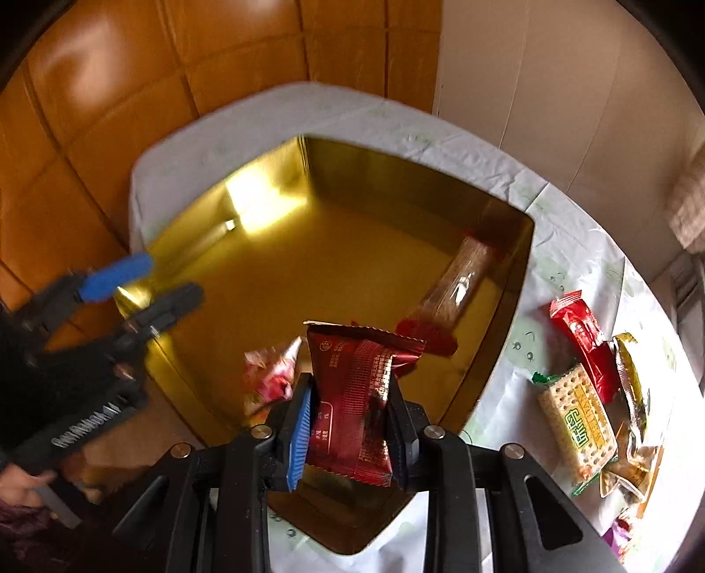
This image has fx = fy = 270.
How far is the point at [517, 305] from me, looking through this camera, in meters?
Approx. 0.141 m.
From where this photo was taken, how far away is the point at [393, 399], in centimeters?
Approx. 9.5 cm.
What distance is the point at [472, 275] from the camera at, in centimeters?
Approx. 18.6 cm.
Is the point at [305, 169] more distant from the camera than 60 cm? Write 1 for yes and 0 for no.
0
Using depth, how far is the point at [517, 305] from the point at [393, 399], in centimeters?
Approx. 10.4 cm.
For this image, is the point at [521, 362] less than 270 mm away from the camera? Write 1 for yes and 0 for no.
1
